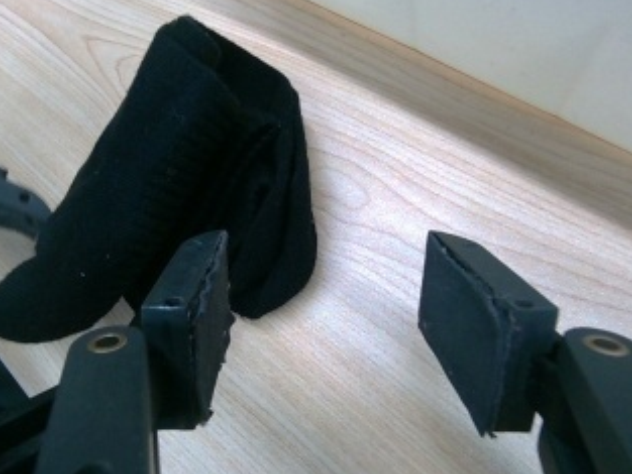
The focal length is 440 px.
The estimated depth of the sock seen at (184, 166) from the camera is 13.1 cm.
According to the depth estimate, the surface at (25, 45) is 22.3 cm from the camera.
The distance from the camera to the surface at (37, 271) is 12.1 cm.
